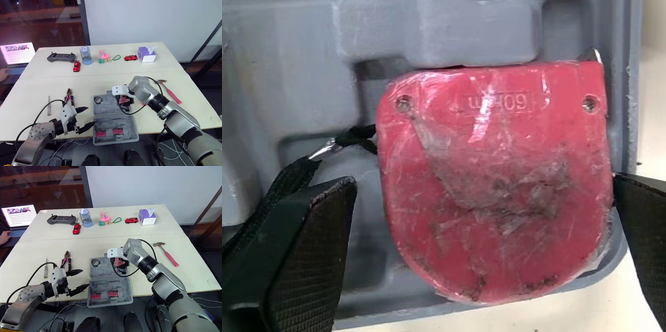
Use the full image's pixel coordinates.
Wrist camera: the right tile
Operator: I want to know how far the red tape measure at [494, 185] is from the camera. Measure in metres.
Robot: 0.090
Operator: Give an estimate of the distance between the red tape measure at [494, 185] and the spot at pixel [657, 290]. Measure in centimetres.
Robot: 4.1
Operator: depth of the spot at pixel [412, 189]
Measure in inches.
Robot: 3.5
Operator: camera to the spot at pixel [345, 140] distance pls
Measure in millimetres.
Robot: 100
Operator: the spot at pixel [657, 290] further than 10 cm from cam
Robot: No.
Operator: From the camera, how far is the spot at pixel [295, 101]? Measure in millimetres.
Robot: 96
